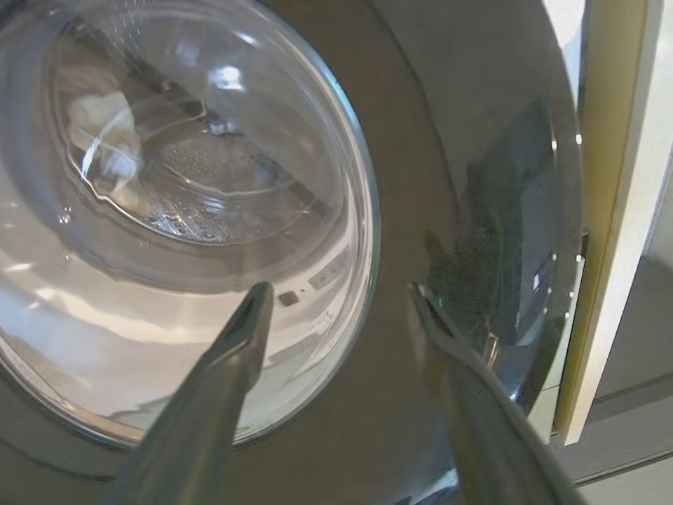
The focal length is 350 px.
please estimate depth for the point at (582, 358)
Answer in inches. 21.1 inches.
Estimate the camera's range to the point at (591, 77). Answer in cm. 30.1 centimeters.
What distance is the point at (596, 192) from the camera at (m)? 0.375 meters.
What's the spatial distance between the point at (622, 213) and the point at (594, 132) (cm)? 9.3 centimeters.
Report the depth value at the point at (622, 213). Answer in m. 0.353 meters.
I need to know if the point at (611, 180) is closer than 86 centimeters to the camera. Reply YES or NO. YES.
